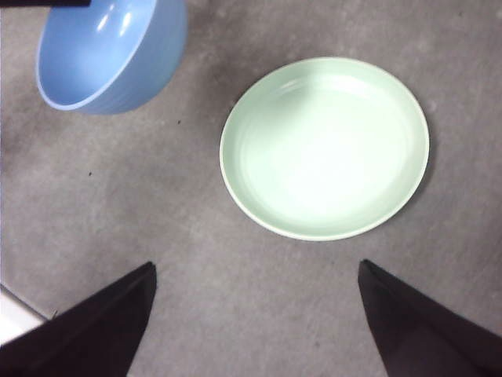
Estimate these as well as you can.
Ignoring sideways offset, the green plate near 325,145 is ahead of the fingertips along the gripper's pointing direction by 25.0 centimeters.
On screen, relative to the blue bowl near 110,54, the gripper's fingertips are lower.
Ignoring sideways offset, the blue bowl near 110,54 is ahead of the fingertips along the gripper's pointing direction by 24.1 centimeters.
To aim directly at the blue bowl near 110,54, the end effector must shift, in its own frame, up.
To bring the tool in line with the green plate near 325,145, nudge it right.
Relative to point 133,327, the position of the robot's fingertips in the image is higher.
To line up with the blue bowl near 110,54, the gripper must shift left.
